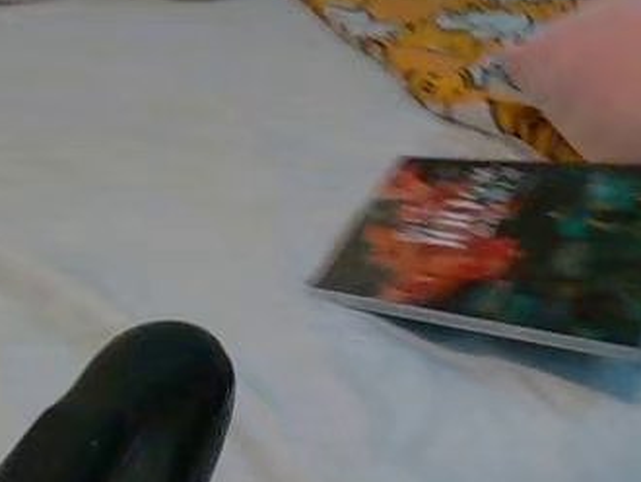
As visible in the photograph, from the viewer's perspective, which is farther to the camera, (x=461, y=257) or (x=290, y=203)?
(x=290, y=203)

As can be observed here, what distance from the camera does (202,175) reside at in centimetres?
63.6

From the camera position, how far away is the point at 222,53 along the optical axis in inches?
36.96

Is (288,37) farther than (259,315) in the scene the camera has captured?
Yes

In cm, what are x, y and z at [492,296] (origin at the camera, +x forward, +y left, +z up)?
(43.5, -9.6, -3.1)

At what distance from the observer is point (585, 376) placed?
1.377 feet

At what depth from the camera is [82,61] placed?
884mm

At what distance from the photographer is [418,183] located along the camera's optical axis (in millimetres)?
533

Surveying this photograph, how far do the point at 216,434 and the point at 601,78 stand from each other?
557 mm

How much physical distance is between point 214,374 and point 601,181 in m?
0.424

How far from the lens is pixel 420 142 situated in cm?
72.8

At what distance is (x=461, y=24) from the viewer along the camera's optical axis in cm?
110.3

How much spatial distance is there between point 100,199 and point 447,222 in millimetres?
255

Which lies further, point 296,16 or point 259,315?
point 296,16

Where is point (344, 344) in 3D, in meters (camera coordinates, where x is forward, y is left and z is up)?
(0.436, -0.014, -0.058)

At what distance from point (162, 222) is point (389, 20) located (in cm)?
64.5

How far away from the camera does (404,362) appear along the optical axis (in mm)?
425
